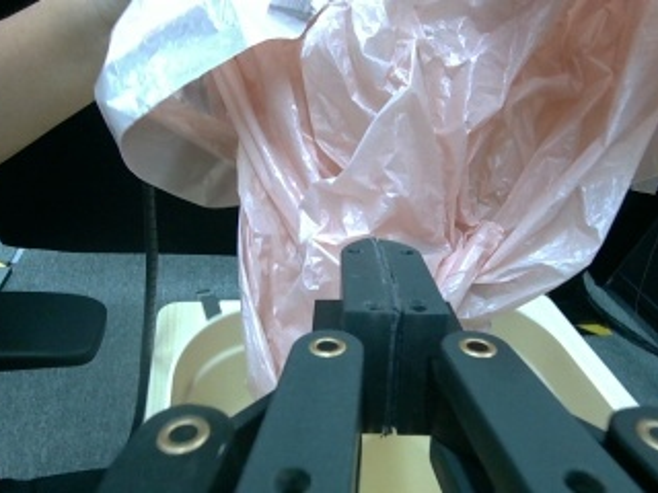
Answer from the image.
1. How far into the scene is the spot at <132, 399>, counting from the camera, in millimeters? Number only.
1126
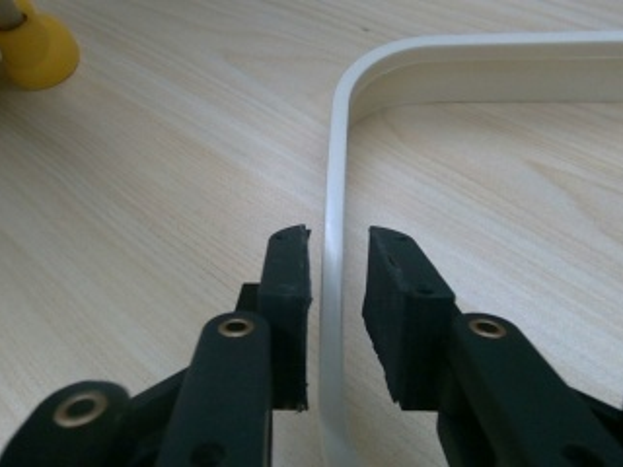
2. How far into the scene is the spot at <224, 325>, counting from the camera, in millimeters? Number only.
71
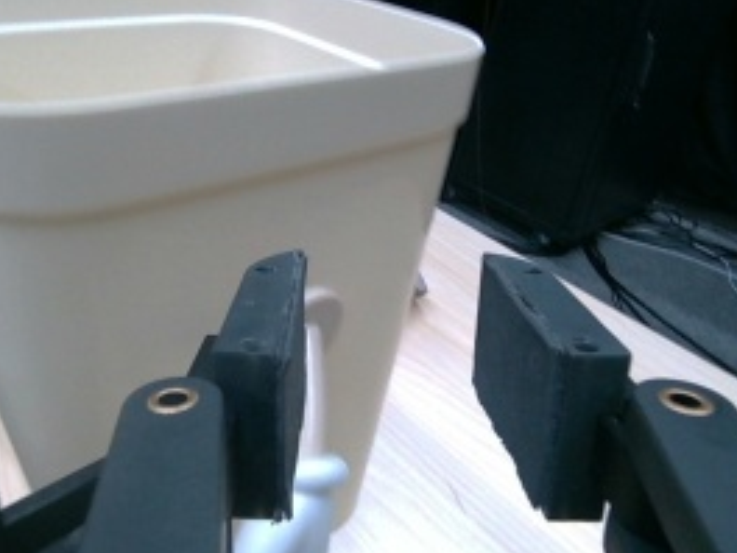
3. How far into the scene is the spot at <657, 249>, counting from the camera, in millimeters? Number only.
2138
